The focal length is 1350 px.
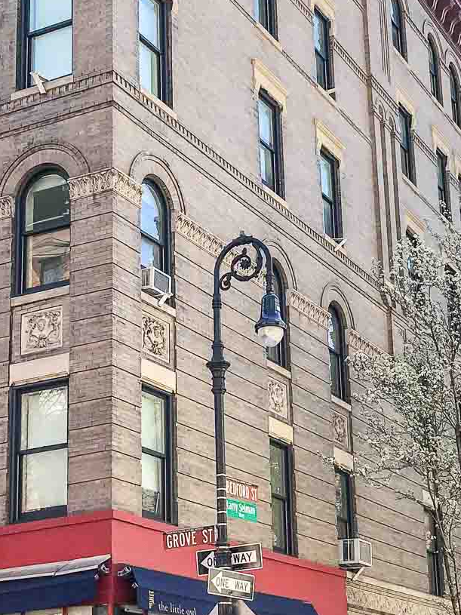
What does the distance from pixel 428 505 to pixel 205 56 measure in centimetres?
1226

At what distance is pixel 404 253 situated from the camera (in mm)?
30717

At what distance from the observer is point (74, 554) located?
62.2 feet

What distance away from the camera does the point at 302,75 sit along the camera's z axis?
2924 cm

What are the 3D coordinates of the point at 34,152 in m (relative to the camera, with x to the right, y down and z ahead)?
(-3.11, -2.47, 21.20)

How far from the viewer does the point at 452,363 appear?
27.6 metres

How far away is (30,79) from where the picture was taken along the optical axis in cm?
2187

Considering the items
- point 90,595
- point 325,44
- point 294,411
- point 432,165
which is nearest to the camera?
point 90,595

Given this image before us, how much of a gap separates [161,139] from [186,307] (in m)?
2.81

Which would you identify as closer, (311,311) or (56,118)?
(56,118)

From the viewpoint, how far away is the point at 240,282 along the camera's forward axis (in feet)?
80.6

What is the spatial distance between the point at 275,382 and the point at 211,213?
3789 mm

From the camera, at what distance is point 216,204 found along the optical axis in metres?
24.0

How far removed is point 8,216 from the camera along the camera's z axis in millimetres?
21175

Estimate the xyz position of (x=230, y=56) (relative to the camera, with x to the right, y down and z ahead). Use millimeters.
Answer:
(0, -4828, 25822)

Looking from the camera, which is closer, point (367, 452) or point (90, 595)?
point (90, 595)

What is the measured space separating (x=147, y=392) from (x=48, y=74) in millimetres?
5452

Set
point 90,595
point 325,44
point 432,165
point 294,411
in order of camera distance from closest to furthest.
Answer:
point 90,595 → point 294,411 → point 325,44 → point 432,165

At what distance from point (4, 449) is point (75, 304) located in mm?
2419

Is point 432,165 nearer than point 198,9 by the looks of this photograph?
No

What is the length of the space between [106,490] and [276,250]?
8.64 metres

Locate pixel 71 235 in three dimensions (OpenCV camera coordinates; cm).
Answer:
(-244, -111, 2057)

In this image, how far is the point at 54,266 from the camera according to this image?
20.8 meters
